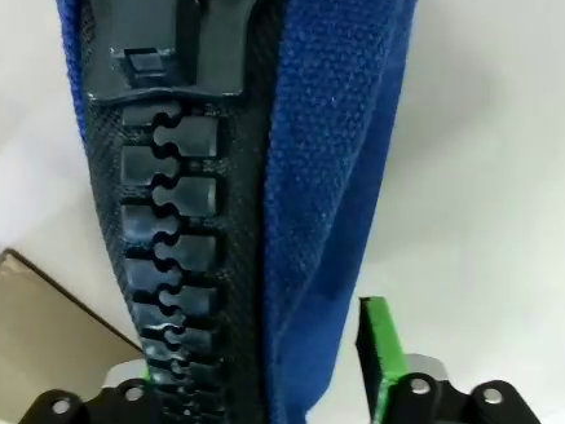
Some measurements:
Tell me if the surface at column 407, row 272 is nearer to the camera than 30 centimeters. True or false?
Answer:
true
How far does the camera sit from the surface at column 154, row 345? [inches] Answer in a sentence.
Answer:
From the viewpoint of this photo, the surface at column 154, row 345 is 3.5 inches away.
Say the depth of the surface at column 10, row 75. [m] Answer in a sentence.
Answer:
From the viewpoint of this photo, the surface at column 10, row 75 is 0.138 meters away.
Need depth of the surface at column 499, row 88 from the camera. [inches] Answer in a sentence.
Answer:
The surface at column 499, row 88 lies at roughly 5.5 inches from the camera.
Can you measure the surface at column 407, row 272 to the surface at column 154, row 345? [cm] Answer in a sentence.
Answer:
In the real scene, the surface at column 407, row 272 and the surface at column 154, row 345 are separated by 12.7 centimeters, point to point.
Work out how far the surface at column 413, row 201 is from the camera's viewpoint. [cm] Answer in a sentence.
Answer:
The surface at column 413, row 201 lies at roughly 16.7 centimeters from the camera.
